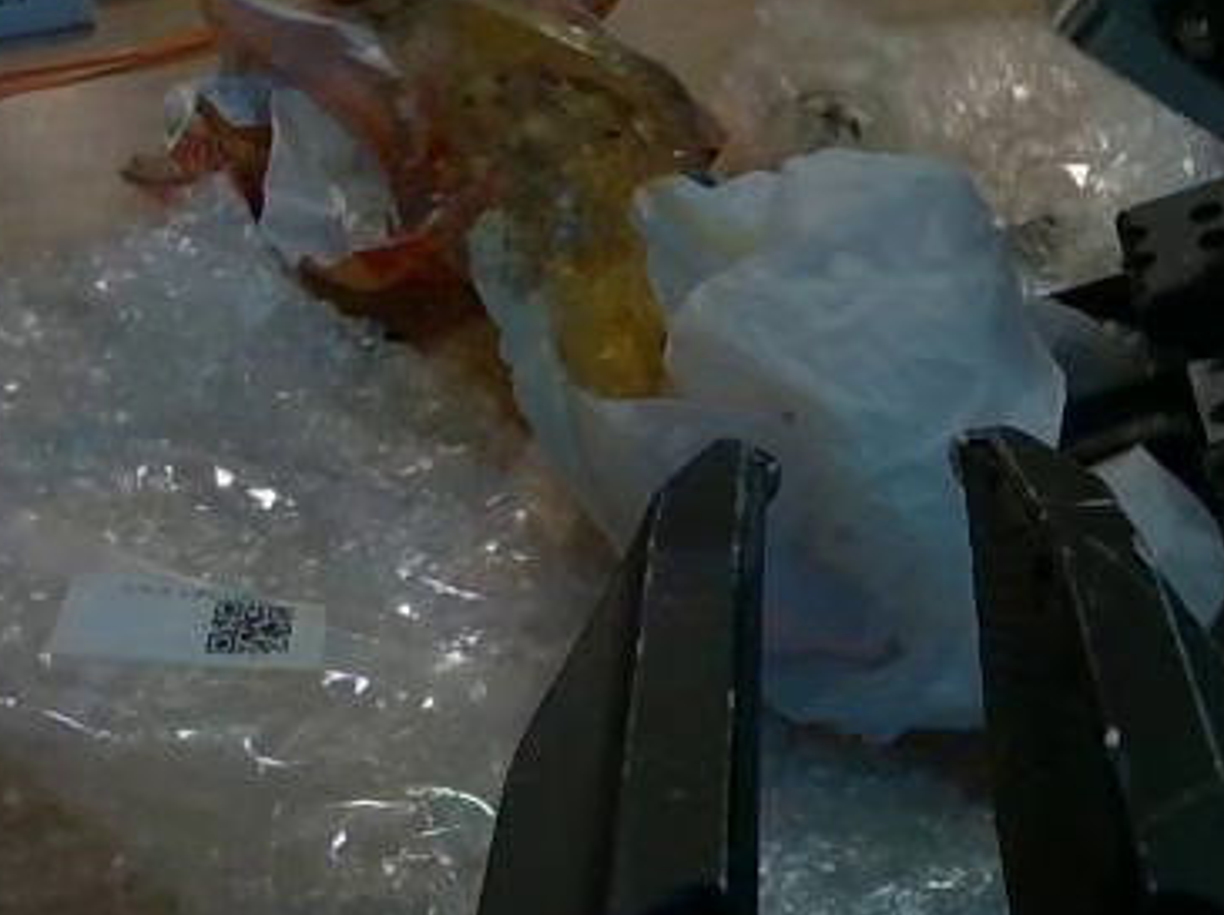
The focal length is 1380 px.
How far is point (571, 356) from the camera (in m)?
0.23
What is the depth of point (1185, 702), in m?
0.07
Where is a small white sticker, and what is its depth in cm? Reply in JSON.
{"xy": [199, 625], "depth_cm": 22.4}
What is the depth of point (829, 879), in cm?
20.4
